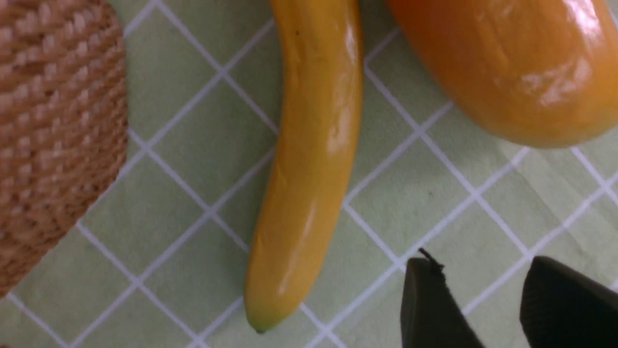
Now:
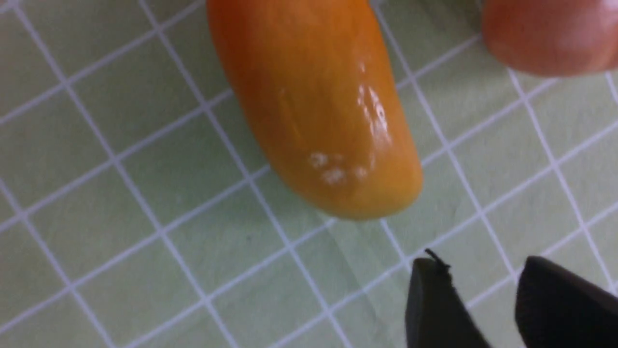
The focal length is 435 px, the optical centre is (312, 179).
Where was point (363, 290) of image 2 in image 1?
[563, 225]
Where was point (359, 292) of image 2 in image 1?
[559, 228]
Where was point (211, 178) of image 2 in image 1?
[382, 137]
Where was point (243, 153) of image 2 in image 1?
[409, 105]
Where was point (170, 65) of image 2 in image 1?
hidden
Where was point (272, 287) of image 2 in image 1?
[464, 240]
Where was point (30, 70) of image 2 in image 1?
[191, 67]
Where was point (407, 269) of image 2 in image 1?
[610, 196]
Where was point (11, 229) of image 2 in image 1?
[205, 227]
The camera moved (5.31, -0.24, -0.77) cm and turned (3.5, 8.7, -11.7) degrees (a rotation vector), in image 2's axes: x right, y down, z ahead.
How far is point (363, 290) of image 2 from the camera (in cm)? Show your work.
Same point in image 1: (563, 225)
Lens distortion: small
Corrected for the turn = (563, 225) rotated by (-3.5, -8.7, 11.7) degrees = (468, 289)
Parallax in x = 468 - 363 = 105 px
Pixels from centre = 468 - 312 = 156 px
Depth = (focal length · move right - pixels from centre · move ahead) / parallax = (435 · 5.31 - 156 · (-0.77)) / 105 = (2309.85 - (-120.12)) / 105 = 2429.97 / 105 = 23.1 cm
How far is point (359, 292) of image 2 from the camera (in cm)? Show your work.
Same point in image 1: (559, 228)
Lens distortion: small
Corrected for the turn = (559, 228) rotated by (-3.5, -8.7, 11.7) degrees = (464, 291)
Parallax in x = 464 - 359 = 105 px
Pixels from centre = 464 - 312 = 152 px
Depth = (focal length · move right - pixels from centre · move ahead) / parallax = (435 · 5.31 - 152 · (-0.77)) / 105 = (2309.85 - (-117.04)) / 105 = 2426.89 / 105 = 23.1 cm
